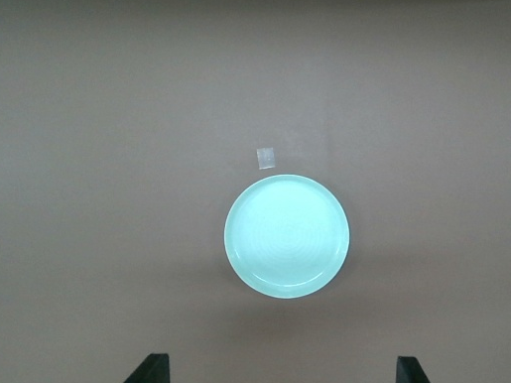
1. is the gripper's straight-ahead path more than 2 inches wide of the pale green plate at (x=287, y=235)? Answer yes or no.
no
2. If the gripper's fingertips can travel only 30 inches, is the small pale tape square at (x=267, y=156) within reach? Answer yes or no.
yes
